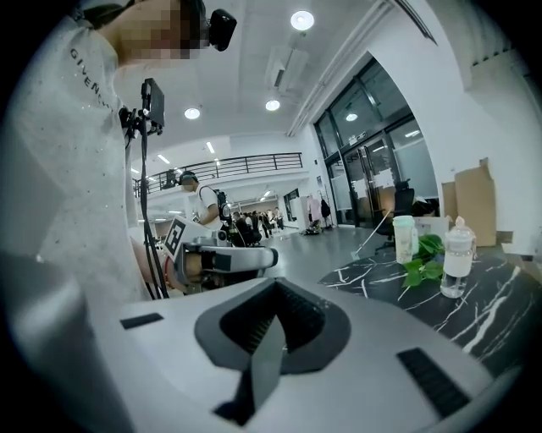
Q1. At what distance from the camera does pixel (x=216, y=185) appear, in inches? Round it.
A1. About 181 inches

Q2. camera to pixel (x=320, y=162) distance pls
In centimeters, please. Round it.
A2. About 451 centimeters

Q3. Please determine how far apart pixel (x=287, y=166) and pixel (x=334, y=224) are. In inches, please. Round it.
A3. About 120 inches

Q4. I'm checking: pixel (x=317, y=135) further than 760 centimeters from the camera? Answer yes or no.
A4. No

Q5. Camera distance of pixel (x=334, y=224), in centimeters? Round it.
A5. About 450 centimeters

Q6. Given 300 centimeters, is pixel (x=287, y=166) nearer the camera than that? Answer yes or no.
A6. No

